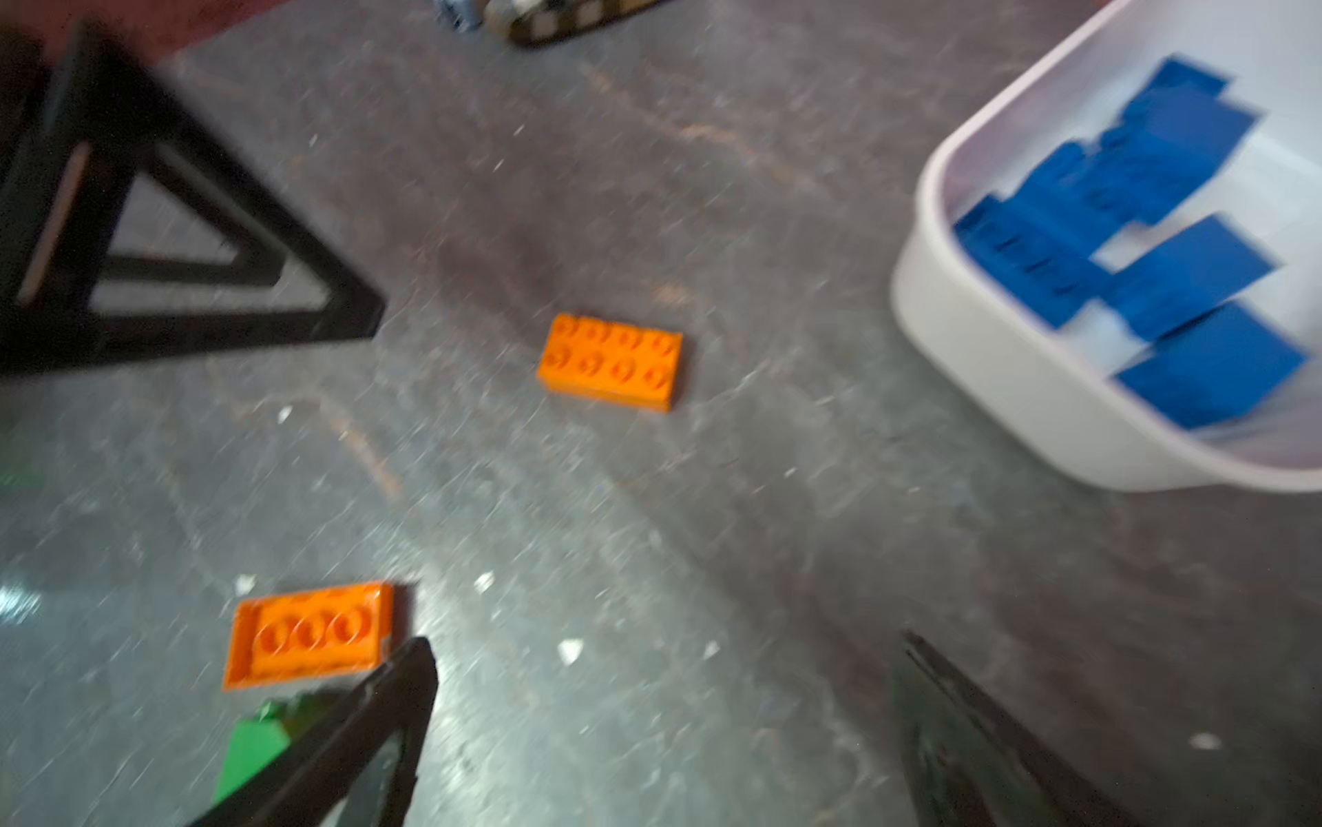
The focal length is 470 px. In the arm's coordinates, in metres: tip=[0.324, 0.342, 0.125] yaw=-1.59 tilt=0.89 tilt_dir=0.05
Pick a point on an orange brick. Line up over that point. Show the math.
Orange brick: at (613, 363)
Spot straight below the gripper: (670, 642)
Offset right in the picture ≈ -0.023 m
Offset up in the picture ≈ 0.113 m
Picture right, in the arm's axes = (cos(yaw), sin(yaw)) = (cos(-1.59), sin(-1.59)) = (-0.019, -1.000)
Picture up, in the arm's axes = (-sin(yaw), cos(yaw)) = (1.000, -0.019)
Move = offset right · picture right + offset up · picture up = -0.023 · (-0.019, -1.000) + 0.113 · (1.000, -0.019) = (0.113, 0.021) m
Target = tip + move = (0.324, 0.342) + (0.113, 0.021) = (0.437, 0.363) m
Distance to move = √(0.113² + 0.021²) = 0.115 m
Lined up already (within 0.02 m)? 0.115 ≥ 0.02, so no
